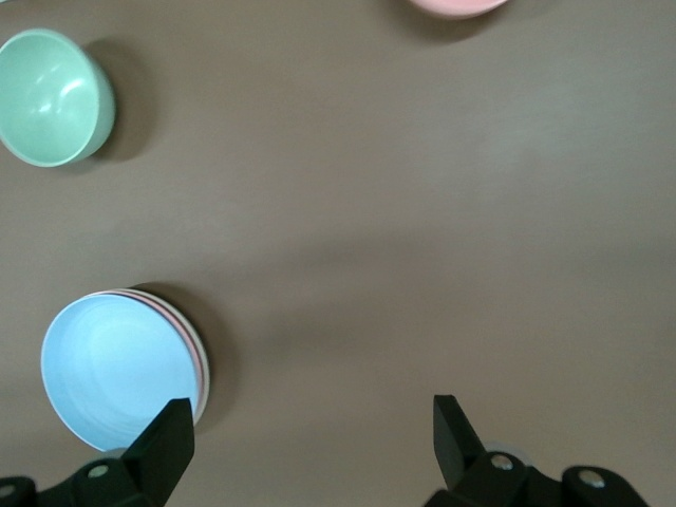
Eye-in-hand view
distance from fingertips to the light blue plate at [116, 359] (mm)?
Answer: 398 mm.
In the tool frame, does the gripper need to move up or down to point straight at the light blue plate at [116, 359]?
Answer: Down.
